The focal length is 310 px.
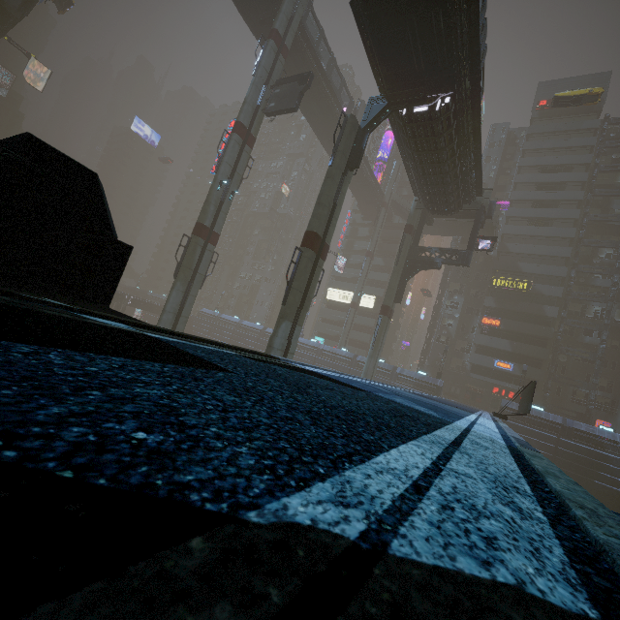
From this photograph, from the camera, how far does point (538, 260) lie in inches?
1802

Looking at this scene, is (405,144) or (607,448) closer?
(405,144)

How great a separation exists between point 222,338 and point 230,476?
59.9 m

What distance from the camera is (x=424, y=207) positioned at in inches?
1137

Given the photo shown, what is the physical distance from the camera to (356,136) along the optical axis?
1934 centimetres

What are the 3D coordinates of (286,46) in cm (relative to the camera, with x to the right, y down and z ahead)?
(-209, -2327, 2733)

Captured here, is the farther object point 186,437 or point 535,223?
point 535,223

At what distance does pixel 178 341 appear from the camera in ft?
12.0

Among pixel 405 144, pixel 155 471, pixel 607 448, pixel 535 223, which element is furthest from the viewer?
pixel 535 223

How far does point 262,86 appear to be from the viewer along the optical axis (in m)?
26.1

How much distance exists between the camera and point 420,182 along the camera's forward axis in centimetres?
2520

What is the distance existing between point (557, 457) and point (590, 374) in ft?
61.2

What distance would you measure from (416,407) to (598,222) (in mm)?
58984

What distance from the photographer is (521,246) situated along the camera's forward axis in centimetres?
4700

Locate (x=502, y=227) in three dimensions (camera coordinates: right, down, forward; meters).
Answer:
(32.16, -13.85, 51.84)

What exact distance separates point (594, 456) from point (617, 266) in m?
26.7

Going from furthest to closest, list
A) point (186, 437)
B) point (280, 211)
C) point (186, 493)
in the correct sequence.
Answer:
point (280, 211), point (186, 437), point (186, 493)

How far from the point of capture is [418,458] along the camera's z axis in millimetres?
1681

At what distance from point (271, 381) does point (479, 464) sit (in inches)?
67.4

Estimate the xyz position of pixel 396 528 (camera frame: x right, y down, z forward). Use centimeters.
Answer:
(23, 57, 81)

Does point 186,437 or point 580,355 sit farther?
point 580,355

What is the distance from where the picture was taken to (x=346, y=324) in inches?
1960

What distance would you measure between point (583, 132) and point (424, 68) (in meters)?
48.6
